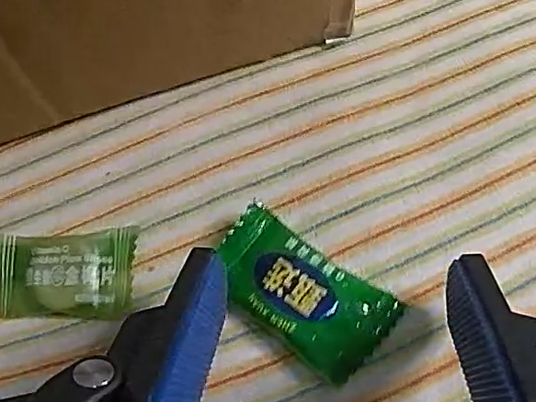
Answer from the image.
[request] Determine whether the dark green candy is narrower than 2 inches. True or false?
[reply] True
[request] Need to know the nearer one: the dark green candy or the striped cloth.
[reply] The dark green candy
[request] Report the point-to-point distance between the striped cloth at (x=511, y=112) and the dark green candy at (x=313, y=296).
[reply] ~3.1 inches
